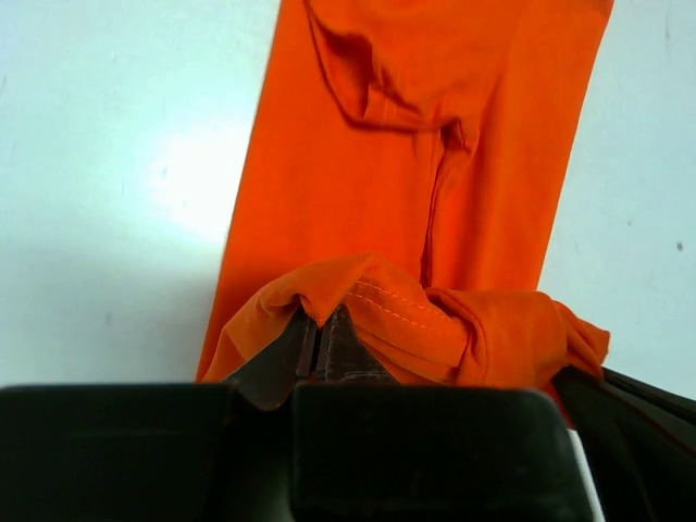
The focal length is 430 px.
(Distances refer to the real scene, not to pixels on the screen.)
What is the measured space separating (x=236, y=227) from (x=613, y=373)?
194 millimetres

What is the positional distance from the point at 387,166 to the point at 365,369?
18.7cm

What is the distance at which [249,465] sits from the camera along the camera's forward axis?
5.2 cm

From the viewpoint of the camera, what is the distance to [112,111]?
218mm

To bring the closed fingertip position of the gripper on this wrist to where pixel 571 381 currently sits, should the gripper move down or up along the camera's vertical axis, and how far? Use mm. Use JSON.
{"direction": "down", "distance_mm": 33}

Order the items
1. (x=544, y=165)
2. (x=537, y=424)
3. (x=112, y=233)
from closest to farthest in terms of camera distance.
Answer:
(x=537, y=424) → (x=112, y=233) → (x=544, y=165)

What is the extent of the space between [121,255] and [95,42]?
0.108m

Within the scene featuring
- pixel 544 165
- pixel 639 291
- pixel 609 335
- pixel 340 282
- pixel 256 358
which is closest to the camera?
pixel 256 358

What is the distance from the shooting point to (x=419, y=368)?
15.8cm

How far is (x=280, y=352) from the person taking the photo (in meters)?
0.097

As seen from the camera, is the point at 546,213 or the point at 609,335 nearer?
the point at 609,335

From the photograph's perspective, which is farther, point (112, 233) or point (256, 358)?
point (112, 233)

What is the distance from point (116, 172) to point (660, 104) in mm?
382

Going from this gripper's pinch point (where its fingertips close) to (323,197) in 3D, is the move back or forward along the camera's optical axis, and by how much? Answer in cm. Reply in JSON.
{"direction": "forward", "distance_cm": 9.7}

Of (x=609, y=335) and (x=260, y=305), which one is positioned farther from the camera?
(x=609, y=335)

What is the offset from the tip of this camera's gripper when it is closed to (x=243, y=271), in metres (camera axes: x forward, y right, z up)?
(0.088, -0.048, 0.013)

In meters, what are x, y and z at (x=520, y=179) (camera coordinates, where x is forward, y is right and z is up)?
(0.278, 0.118, 0.056)

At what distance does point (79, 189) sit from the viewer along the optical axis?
0.215 m

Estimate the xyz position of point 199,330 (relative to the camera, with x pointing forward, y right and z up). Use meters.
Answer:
(0.235, -0.077, -0.036)

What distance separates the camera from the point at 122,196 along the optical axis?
221 mm

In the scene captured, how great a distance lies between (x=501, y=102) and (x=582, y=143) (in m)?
0.082

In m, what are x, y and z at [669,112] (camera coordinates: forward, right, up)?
(0.325, 0.254, 0.117)

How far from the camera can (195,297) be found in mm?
233

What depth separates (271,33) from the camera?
23.9cm

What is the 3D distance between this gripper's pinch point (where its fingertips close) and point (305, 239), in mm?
102

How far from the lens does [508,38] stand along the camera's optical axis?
268 mm

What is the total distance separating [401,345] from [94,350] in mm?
165
